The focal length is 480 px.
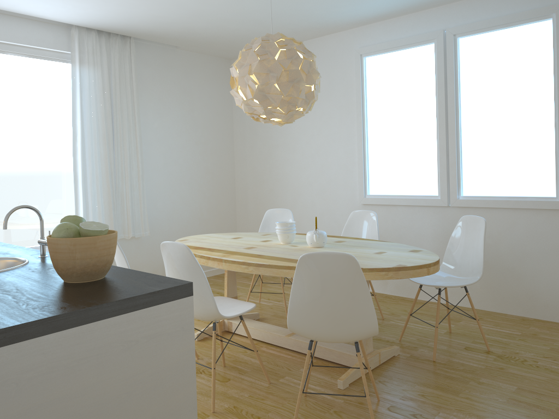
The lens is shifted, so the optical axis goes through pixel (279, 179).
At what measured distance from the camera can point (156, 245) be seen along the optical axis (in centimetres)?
533

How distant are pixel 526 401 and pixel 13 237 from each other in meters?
4.14

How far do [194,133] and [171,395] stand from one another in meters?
4.58

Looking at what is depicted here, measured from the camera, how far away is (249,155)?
6040mm

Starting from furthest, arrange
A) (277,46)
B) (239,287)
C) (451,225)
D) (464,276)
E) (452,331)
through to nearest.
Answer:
(239,287)
(451,225)
(452,331)
(464,276)
(277,46)

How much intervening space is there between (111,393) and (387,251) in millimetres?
2177

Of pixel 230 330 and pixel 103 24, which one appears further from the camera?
pixel 103 24

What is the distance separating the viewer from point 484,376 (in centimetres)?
288

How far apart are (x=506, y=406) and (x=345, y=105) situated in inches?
128

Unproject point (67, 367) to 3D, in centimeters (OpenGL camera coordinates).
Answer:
(-50, -45, -114)

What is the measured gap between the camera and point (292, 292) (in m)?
2.26

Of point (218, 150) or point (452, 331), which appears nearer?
point (452, 331)

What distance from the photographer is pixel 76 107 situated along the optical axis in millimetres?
4632

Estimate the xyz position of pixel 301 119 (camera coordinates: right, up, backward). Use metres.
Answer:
(0.24, 0.67, -5.47)

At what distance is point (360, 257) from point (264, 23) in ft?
9.01

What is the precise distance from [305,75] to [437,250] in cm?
224

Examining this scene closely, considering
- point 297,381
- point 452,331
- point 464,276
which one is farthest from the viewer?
point 452,331

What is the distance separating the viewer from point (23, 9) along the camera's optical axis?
4103mm

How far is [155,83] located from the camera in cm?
534

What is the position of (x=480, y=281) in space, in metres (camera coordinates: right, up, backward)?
(1.75, -0.89, -4.20)

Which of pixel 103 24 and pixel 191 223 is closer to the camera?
pixel 103 24

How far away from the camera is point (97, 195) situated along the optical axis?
4.71 m

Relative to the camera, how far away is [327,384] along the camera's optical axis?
9.31 ft
